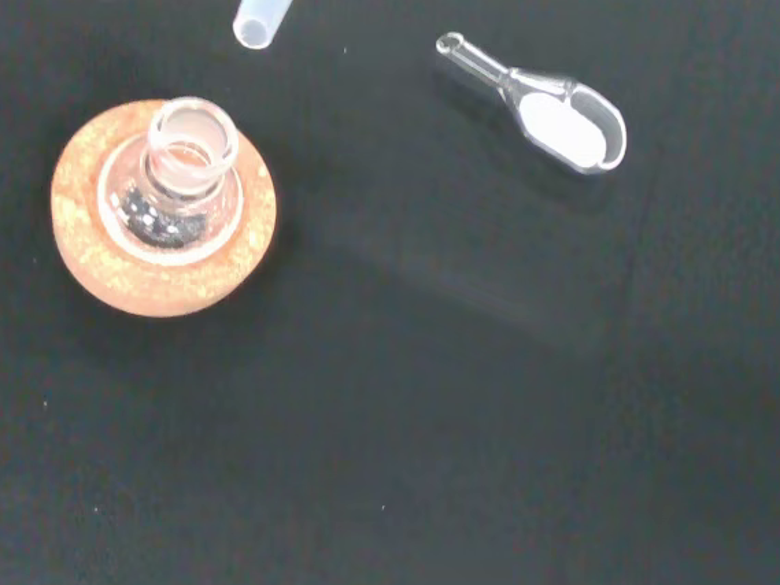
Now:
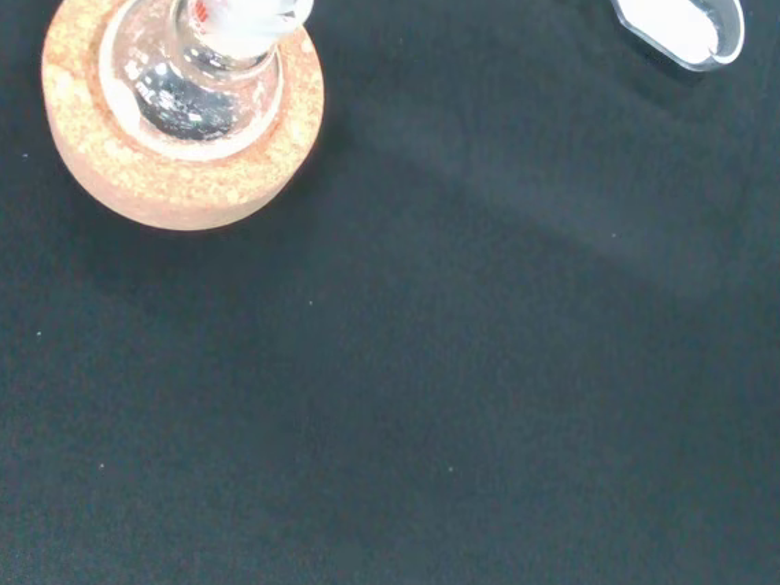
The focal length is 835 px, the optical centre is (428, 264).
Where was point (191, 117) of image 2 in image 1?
[170, 230]
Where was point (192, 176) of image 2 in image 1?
[169, 277]
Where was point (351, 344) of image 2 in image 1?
[300, 406]
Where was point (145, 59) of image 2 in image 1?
[135, 189]
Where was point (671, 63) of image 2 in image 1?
[567, 168]
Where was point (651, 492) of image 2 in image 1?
[552, 524]
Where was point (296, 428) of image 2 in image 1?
[254, 476]
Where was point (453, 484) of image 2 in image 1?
[384, 520]
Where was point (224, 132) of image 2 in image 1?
[197, 241]
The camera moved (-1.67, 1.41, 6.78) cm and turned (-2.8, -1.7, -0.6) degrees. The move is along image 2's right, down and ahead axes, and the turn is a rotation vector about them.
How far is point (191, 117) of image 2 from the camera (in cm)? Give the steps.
In image 1: (170, 230)
Lens distortion: small
Without the rotation = (170, 230) rotated by (2.8, 1.7, 0.6) degrees = (197, 187)
Shift in y = 187 − 117 = 70 px
Pixels from centre = 187 − 264 = -77 px
Depth = (focal length × move down − pixels from centre × move ahead) ÷ shift = (835 × 1.41 − (-77) × 6.78) ÷ 70 = (1177.35 − (-522.06)) ÷ 70 = 1699.41 ÷ 70 = 24.3 cm
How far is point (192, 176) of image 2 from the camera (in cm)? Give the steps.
In image 1: (169, 277)
Lens distortion: small
Without the rotation = (169, 277) rotated by (2.8, 1.7, 0.6) degrees = (196, 234)
Shift in y = 234 − 176 = 58 px
Pixels from centre = 234 − 264 = -30 px
Depth = (focal length × move down − pixels from centre × move ahead) ÷ shift = (835 × 1.41 − (-30) × 6.78) ÷ 58 = (1177.35 − (-203.4)) ÷ 58 = 1380.75 ÷ 58 = 23.8 cm
